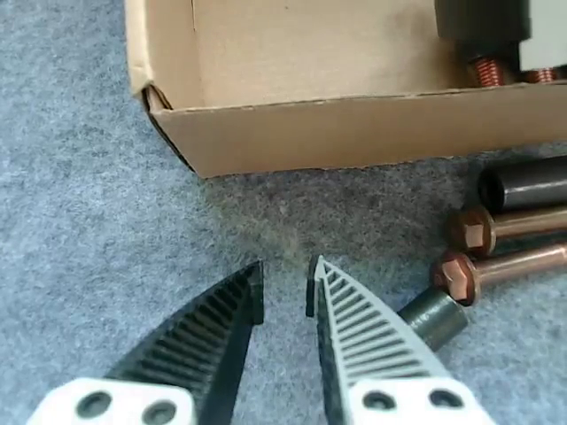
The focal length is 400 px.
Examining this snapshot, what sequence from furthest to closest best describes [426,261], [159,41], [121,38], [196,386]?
[121,38], [426,261], [159,41], [196,386]

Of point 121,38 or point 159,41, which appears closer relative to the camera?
point 159,41

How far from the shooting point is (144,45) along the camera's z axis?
0.312ft

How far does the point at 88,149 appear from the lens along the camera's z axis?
0.160 metres

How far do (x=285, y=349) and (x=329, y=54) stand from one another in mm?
118

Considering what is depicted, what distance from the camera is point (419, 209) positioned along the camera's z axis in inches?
5.96

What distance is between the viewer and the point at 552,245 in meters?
0.140

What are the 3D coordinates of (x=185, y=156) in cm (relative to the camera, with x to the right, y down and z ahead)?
(-3.1, -1.8, 12.6)

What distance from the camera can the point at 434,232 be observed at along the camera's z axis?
0.149 meters

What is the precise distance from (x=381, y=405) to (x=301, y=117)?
2.69 inches

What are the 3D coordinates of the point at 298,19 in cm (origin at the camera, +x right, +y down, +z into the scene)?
(0.6, -8.2, 17.0)

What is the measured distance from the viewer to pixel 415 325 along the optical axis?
5.08 inches

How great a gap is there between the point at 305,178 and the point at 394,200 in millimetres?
35

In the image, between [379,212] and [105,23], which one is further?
[105,23]

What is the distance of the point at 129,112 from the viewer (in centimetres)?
16.2

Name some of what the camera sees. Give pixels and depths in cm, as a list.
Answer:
- box wall [354,123]: 11.0 cm

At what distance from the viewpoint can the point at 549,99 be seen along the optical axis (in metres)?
0.109

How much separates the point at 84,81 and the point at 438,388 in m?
0.168
